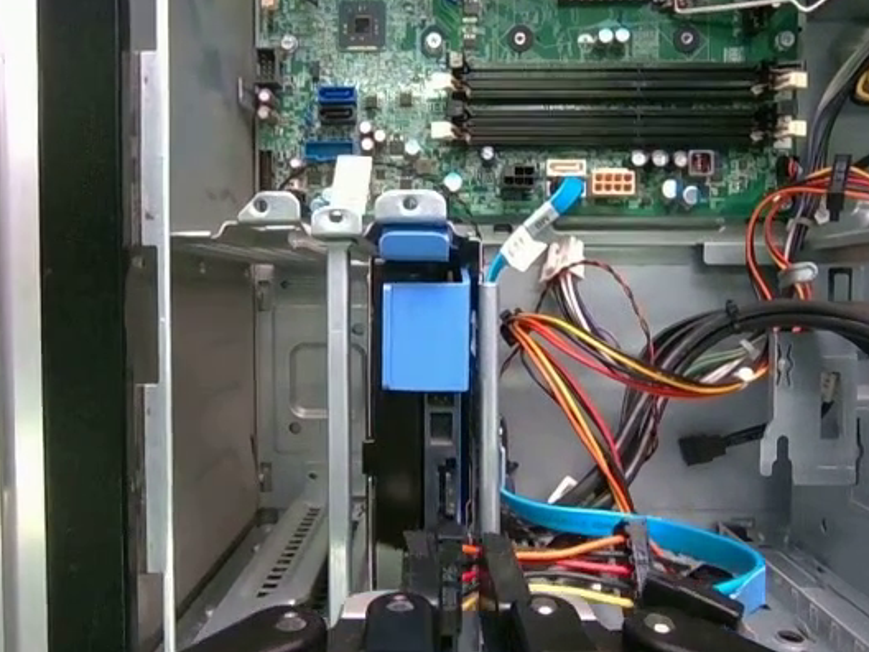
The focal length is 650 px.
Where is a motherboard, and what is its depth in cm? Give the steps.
Position in the image: (501, 53)
Opposite edges: (259, 64), (794, 64)
Apparent size = 794 - 259 = 535 px
Actual size ≈ 23.6 cm
Depth = focal length · actual size / apparent size = 650 · 23.6 / 535 = 28.7 cm
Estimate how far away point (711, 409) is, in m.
0.310
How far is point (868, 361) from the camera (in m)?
0.289
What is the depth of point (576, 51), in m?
0.293
